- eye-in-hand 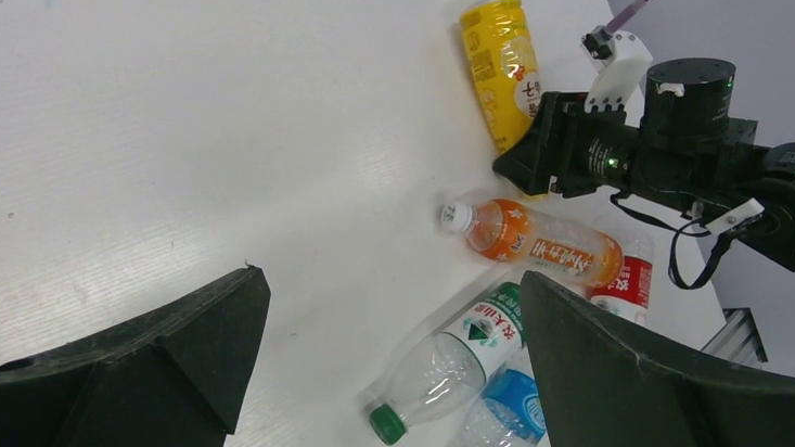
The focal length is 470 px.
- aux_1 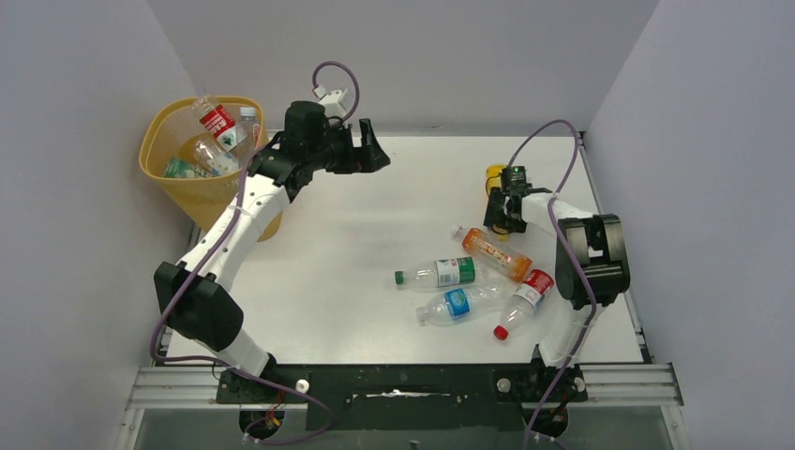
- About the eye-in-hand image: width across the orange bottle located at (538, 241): 5.4 centimeters
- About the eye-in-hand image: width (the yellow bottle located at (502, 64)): 6.8 centimeters
